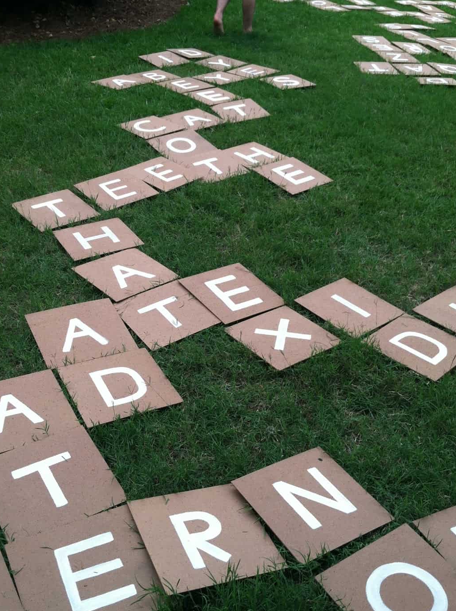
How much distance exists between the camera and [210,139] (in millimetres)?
5278

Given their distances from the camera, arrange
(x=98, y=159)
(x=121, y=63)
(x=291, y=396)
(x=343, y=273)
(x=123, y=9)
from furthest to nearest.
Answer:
(x=123, y=9)
(x=121, y=63)
(x=98, y=159)
(x=343, y=273)
(x=291, y=396)

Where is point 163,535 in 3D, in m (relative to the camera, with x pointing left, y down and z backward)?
(0.24, 0.85, -2.17)

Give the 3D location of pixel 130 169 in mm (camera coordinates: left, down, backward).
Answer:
(779, -1083, -4705)

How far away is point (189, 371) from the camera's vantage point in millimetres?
2983

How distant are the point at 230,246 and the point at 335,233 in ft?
2.48

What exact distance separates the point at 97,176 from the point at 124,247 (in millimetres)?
1121

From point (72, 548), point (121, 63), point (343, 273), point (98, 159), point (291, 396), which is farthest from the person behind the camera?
point (121, 63)

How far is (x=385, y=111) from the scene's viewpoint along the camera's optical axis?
19.5 feet

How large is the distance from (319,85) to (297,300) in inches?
154

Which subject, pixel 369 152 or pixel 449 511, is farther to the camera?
pixel 369 152

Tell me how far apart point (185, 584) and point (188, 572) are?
5 centimetres

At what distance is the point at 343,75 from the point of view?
6815 mm

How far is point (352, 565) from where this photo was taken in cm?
211

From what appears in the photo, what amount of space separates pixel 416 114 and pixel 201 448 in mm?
4661

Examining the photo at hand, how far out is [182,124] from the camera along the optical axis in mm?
5481

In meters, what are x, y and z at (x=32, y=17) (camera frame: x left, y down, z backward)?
(2.64, -3.89, -7.94)

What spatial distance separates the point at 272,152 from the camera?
507 cm

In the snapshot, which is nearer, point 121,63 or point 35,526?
point 35,526

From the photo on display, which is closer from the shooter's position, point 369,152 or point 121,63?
point 369,152

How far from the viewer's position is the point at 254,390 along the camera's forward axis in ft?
9.43

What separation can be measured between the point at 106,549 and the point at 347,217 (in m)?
2.92

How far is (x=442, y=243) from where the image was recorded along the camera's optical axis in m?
4.06
